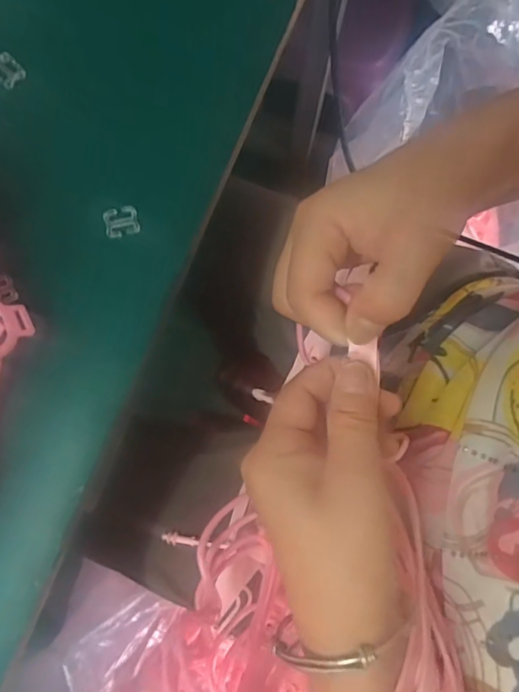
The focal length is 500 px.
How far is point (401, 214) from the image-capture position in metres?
0.21

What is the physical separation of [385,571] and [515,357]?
0.435ft

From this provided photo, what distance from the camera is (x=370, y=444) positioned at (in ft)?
0.67

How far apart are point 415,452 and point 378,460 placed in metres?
0.12

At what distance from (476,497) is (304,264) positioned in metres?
0.15

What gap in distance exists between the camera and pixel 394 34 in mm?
773

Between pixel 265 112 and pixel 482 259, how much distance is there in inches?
27.41

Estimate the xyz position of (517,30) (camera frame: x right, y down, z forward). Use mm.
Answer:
(239, -292, 465)

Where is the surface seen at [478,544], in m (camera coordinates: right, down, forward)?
(0.105, 0.096, 0.240)

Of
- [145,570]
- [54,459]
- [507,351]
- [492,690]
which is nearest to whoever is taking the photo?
[492,690]

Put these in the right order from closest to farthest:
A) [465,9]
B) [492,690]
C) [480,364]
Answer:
1. [492,690]
2. [480,364]
3. [465,9]

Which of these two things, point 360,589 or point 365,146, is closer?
point 360,589

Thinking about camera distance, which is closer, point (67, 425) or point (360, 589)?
point (360, 589)

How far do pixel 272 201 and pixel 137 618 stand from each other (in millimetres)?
417

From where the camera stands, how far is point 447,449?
11.20 inches

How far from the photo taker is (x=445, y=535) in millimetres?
258

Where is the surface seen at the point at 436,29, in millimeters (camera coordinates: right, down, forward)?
(166, -297, 470)

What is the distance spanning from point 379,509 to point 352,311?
0.08 metres

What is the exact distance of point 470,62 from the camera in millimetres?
503

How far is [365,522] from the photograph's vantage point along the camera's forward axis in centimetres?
19.3

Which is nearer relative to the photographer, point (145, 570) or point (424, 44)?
point (145, 570)

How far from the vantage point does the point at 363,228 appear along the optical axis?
0.21 meters

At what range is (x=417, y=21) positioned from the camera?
74.3 cm
